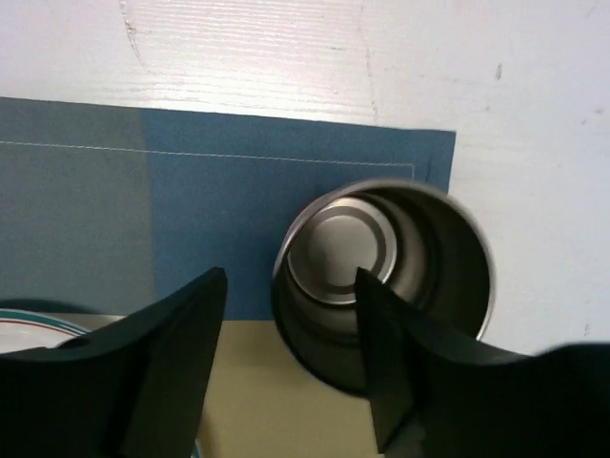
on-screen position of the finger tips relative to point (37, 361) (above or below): Above.
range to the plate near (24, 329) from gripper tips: 14.9 centimetres.
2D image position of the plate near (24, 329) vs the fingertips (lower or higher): Lower.
